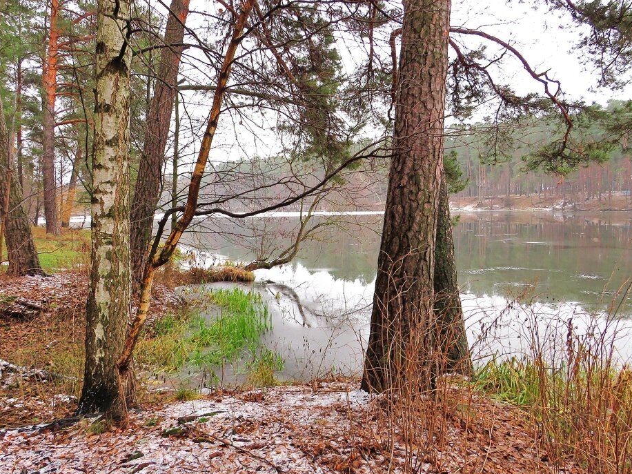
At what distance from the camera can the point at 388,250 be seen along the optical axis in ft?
9.35

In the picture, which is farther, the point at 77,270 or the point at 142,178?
the point at 77,270

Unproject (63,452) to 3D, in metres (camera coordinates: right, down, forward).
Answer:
(-1.46, 1.25, 2.00)

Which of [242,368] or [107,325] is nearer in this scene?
[107,325]

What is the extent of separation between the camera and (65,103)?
41.6 ft

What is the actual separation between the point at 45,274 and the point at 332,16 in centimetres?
645

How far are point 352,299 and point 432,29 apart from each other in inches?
271

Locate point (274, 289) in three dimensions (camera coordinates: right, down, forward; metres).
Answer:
(-1.22, 1.51, 10.14)

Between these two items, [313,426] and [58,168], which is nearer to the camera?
[313,426]

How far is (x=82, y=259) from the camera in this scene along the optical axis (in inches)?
270

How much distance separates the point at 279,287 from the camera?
10.5 m

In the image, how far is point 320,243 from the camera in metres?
9.19

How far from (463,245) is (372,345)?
17292mm

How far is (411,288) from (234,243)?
4.46 m

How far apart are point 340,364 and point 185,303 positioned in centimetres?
351

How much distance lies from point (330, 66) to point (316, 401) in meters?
4.09

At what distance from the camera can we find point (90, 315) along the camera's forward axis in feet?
7.24

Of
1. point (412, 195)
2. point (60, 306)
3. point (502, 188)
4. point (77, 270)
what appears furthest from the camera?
point (502, 188)

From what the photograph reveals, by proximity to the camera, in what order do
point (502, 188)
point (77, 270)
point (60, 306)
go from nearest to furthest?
point (60, 306)
point (77, 270)
point (502, 188)

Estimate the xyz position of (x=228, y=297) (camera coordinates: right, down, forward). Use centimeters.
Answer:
(-203, 138, 808)

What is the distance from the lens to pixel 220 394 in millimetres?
3517

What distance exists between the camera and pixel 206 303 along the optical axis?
764 centimetres

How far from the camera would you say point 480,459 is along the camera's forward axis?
6.66ft
